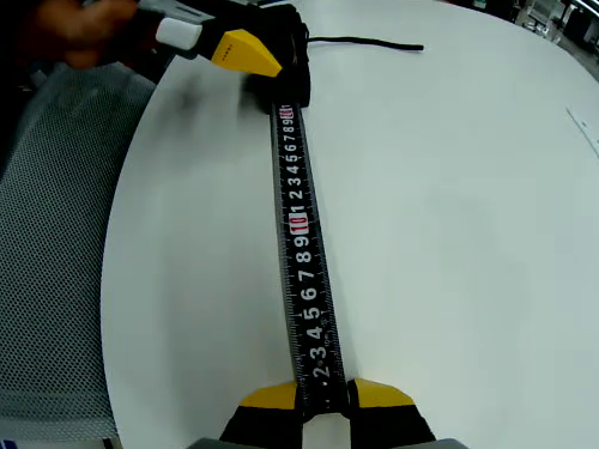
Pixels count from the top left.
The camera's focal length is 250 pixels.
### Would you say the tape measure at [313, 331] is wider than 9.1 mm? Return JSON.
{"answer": true}

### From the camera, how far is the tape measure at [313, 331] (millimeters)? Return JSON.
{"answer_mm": 117}

